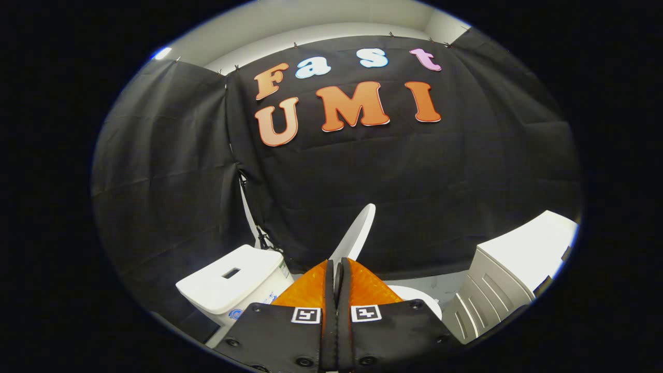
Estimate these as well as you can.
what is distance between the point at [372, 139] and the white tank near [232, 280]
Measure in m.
~0.962 meters
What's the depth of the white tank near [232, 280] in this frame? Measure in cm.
~31.5 centimeters
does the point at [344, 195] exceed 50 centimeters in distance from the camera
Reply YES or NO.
YES
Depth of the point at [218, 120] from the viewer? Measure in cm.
~97.1 centimeters
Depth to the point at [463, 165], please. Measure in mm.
~814 millimeters
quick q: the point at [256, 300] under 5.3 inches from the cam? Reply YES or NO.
NO
